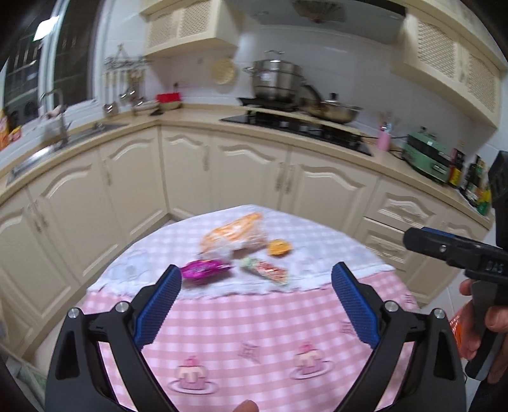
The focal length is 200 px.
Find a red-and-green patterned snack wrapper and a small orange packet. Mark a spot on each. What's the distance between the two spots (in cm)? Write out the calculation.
Red-and-green patterned snack wrapper: at (265, 269), depth ≈ 29.5 cm
Small orange packet: at (279, 247), depth ≈ 34.1 cm
Offset across the image ≈ 3.8 cm
Depth offset = 34.1 - 29.5 = 4.6 cm
Straight-line distance = √(offset across the image² + depth offset²) = √(3.8² + 4.6²) = 6.0 cm
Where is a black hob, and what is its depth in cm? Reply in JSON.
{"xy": [298, 126], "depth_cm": 83.5}
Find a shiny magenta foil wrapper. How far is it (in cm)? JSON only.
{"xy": [203, 269], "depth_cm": 25.9}
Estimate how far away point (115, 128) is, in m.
0.826
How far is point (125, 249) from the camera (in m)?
1.048
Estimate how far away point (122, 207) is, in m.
0.952
